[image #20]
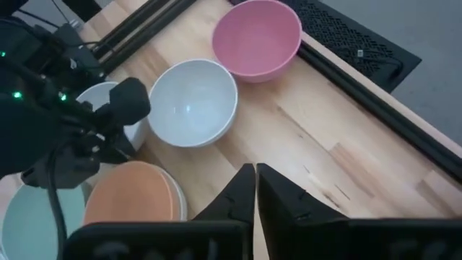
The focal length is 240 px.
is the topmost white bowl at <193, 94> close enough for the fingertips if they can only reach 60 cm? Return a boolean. true
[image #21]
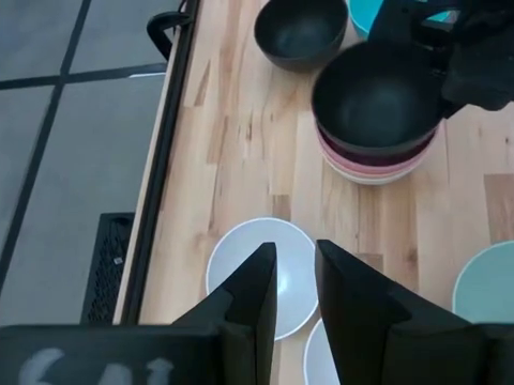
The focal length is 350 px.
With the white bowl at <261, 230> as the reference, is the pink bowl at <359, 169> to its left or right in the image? right
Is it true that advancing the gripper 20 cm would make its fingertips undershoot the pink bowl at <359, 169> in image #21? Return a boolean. true
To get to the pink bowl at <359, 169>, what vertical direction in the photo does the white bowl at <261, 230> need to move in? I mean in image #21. up
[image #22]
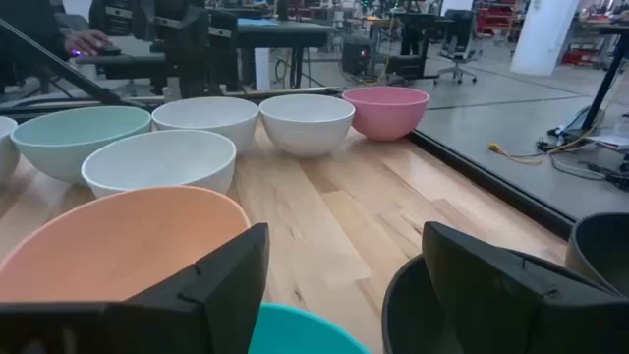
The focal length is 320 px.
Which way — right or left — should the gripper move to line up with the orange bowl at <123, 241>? left
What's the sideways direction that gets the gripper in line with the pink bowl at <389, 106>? right
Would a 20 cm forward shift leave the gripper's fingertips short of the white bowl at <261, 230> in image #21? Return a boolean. true
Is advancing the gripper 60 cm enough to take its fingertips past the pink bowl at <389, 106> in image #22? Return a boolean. true
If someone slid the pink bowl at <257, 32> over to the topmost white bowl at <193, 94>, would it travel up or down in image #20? down
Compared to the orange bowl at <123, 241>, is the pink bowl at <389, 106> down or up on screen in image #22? up
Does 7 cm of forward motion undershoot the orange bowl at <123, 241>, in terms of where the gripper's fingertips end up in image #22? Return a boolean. true
